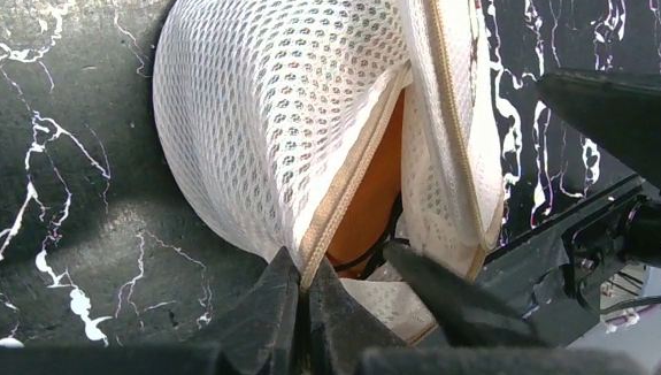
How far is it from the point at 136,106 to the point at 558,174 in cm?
34.2

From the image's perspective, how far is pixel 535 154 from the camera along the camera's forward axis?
40.0 centimetres

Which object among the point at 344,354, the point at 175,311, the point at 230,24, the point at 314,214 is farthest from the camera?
the point at 175,311

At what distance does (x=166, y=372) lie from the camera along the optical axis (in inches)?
1.26

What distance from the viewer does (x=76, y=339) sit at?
9.00 inches

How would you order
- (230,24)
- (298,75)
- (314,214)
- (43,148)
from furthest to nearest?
(43,148)
(230,24)
(298,75)
(314,214)

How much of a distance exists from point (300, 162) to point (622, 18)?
429mm

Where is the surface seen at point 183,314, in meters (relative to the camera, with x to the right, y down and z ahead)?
(-0.077, 0.067, 0.256)

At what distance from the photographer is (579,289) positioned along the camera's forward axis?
18.12 inches

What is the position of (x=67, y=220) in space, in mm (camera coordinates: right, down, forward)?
(-119, 15, 219)

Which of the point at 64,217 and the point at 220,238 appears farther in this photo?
the point at 220,238

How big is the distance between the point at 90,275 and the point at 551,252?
1.211 ft

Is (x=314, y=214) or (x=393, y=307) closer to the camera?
(x=314, y=214)

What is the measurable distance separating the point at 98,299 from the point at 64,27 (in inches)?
4.90

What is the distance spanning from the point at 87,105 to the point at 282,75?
122 mm

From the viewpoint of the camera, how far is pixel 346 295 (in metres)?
0.104

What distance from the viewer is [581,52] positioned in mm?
415

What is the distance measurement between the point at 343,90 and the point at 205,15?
0.258 feet

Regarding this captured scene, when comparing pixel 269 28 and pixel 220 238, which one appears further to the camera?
pixel 220 238

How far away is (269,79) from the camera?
0.143 metres

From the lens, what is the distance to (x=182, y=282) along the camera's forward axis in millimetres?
254

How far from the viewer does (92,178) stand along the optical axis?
22.3 cm

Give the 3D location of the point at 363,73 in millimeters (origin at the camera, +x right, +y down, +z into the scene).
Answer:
(9, -32, 140)
